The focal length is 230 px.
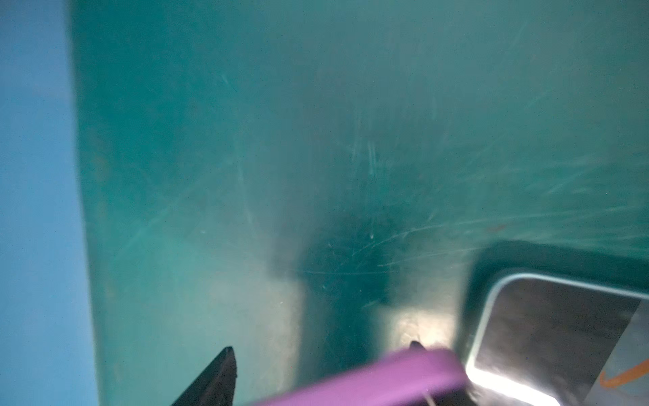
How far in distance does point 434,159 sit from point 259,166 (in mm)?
80

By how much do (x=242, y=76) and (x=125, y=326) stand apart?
0.171 m

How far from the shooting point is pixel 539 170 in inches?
3.41

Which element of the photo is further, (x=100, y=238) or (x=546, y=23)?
(x=100, y=238)

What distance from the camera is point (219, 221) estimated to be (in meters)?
0.124

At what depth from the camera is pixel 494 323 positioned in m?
0.096

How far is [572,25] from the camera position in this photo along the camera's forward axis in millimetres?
78

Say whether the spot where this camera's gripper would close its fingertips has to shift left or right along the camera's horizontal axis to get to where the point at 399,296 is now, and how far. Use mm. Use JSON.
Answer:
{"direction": "right", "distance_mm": 39}

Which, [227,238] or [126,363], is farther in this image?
[126,363]

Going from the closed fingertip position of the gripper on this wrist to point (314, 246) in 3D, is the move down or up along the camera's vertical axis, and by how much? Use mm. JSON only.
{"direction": "up", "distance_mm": 40}

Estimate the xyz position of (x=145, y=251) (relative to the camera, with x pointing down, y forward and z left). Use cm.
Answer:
(1.6, 14.0, 10.7)

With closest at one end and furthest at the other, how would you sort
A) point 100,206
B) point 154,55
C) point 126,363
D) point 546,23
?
point 546,23, point 154,55, point 100,206, point 126,363

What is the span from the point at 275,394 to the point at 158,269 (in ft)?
0.331

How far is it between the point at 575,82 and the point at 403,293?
96mm

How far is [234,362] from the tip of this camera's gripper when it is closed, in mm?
33

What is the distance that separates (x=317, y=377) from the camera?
0.127 metres

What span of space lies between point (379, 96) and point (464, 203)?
5.5 cm

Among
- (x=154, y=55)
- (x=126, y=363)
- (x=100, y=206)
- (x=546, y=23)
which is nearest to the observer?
(x=546, y=23)

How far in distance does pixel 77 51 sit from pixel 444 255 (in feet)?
0.705

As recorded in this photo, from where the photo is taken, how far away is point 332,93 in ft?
0.323

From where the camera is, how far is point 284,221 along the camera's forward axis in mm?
115

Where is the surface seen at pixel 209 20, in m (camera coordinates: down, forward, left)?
(-0.088, 0.105, 0.051)

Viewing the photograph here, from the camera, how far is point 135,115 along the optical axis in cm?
12.4

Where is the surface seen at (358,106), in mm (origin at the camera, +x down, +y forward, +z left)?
(-47, 97, -17)

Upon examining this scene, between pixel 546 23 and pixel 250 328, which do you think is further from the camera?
pixel 250 328

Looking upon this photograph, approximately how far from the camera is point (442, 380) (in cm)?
7.0

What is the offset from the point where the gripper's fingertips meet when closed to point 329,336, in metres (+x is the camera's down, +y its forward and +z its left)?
(0.005, 0.026, -0.006)
